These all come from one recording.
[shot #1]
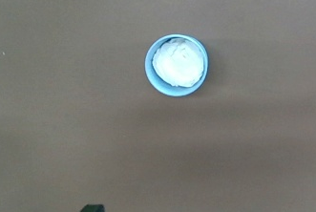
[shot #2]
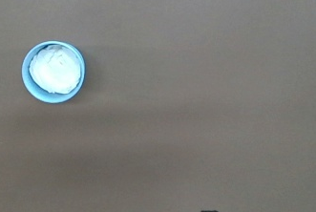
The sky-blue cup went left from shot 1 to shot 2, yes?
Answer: Yes
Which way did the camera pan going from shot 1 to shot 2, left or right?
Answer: Right
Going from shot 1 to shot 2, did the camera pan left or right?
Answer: Right
